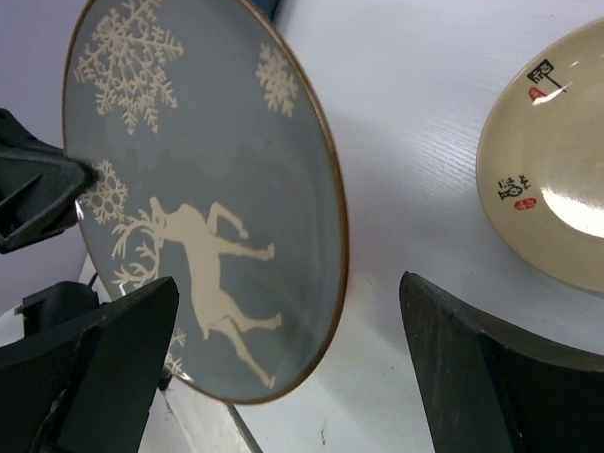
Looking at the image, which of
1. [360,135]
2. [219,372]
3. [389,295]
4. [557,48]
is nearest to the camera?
[219,372]

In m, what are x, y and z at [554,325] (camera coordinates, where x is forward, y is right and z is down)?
(0.222, 0.144, 0.057)

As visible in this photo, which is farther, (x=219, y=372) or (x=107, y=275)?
(x=107, y=275)

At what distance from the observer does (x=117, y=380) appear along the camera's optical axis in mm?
101

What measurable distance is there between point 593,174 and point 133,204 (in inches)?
10.19

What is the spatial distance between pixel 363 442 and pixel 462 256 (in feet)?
0.529

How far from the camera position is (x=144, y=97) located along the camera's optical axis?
194mm

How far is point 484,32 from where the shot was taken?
0.898 feet

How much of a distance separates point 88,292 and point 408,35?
0.452 m

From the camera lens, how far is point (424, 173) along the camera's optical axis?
0.959 feet

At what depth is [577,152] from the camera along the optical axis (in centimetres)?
22.3

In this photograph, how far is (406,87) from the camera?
31.3 centimetres

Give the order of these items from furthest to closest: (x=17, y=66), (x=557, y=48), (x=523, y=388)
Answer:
(x=17, y=66) > (x=557, y=48) > (x=523, y=388)

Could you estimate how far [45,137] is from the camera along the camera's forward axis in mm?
626

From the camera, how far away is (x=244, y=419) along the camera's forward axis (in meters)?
0.397

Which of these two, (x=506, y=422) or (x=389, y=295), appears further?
(x=389, y=295)

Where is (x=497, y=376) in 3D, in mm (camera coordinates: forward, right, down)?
(75, 38, 29)

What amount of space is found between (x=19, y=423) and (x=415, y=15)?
35.0cm

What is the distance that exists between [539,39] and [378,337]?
229mm

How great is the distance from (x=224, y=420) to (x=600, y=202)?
1.276 feet

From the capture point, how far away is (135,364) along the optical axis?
0.112m

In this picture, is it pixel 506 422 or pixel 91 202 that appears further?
pixel 91 202

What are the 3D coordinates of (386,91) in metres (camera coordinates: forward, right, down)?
(0.326, 0.070, -0.111)
